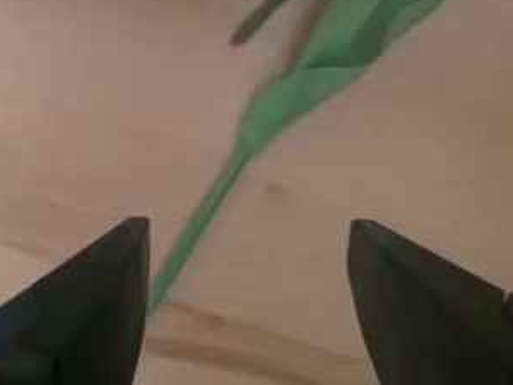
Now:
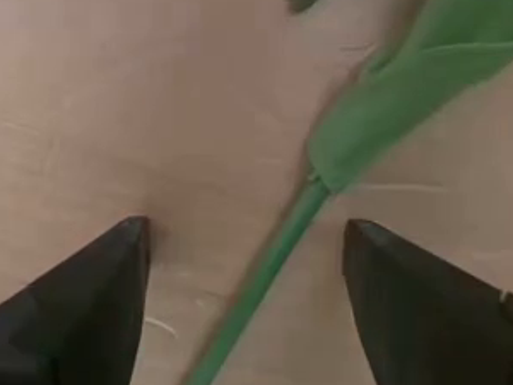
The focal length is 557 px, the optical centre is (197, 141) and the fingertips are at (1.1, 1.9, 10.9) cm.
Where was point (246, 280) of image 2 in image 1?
[201, 206]
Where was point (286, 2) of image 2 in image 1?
[228, 39]
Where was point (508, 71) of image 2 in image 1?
[357, 84]
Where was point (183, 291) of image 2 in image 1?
[161, 210]
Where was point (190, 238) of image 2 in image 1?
[166, 178]
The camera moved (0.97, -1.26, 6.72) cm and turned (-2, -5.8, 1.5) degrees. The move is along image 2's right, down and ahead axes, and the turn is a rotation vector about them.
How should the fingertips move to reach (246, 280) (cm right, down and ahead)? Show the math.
In image 1: (201, 206)
Lens distortion: small
With the camera's turn undone = (201, 206) rotated by (2, 5.8, -1.5) degrees = (259, 186)
Parallax in y = 186 - 280 = -94 px
Pixels from centre = 186 - 141 = 45 px
Depth = (focal length · move down - pixels from centre · move ahead) / parallax = (557 · (-1.26) - 45 · 6.72) / (-94) = (-701.82 - 302.4) / (-94) = -1004.22 / (-94) = 10.7 cm
Right of the camera = (x - centre x) · depth / focal length = (246 - 197) · 10.7 / 557 = 0.9 cm
Down from the camera = (y - centre y) · depth / focal length = (280 - 141) · 10.7 / 557 = 2.7 cm
From the fingertips = (right, down, depth) - fingertips = (0.9, 2.7, 10.7) - (1.1, 1.9, 10.9) = (-0.2, 0.8, -0.2) cm
Would the fingertips close on that exact spot? yes
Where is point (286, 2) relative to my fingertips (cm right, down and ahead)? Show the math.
In image 1: (228, 39)
Lens distortion: small
With the camera's turn undone = (228, 39) rotated by (2, 5.8, -1.5) degrees = (282, 16)
Parallax in y = 16 - 2 = 14 px
Pixels from centre = 16 - 141 = -125 px
Depth = (focal length · move down - pixels from centre · move ahead) / parallax = (557 · (-1.26) - (-125) · 6.72) / 14 = (-701.82 - (-840)) / 14 = 138.18 / 14 = 9.9 cm
Right of the camera = (x - centre x) · depth / focal length = (286 - 197) · 9.9 / 557 = 1.6 cm
Down from the camera = (y - centre y) · depth / focal length = (2 - 141) · 9.9 / 557 = -2.5 cm
From the fingertips = (right, down, depth) - fingertips = (1.6, -2.5, 9.9) - (1.1, 1.9, 10.9) = (0.5, -4.4, -1.0) cm
Would the fingertips close on that exact spot? no
